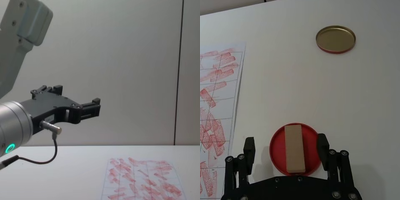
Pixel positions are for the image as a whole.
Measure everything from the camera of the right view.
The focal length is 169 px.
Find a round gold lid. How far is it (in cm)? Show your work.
Position in the image: (335, 38)
Edge pixels: (315, 39), (355, 39)
Size in the image = 355 - 315 = 40 px
Actual size: about 6.6 cm
Depth = focal length * actual size / size in the image = 169 * 6.6 / 40 = 27.9 cm
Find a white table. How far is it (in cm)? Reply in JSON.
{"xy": [367, 102], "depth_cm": 22.6}
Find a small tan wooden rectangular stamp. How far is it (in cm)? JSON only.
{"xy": [294, 148], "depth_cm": 17.3}
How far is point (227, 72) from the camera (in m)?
0.283
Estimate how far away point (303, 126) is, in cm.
21.3
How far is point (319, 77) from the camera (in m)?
0.256
